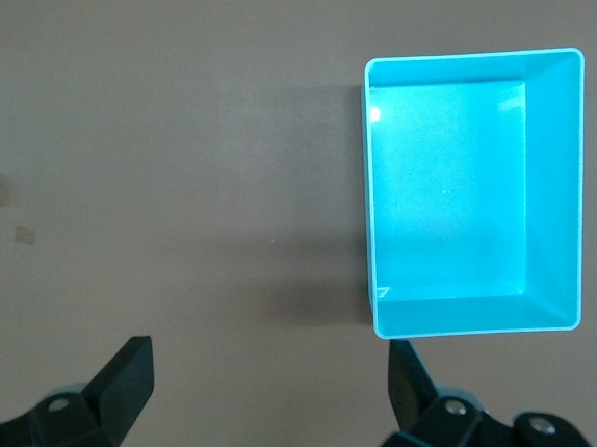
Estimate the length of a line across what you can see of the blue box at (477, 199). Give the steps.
Physical size ≈ 31.9 cm
Edge pixels: (472, 54), (482, 331)
Apparent size = √((482 - 472)² + (331 - 54)²) = 277 px
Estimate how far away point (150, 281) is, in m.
0.569
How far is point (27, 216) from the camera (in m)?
0.563
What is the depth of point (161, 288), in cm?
56.9
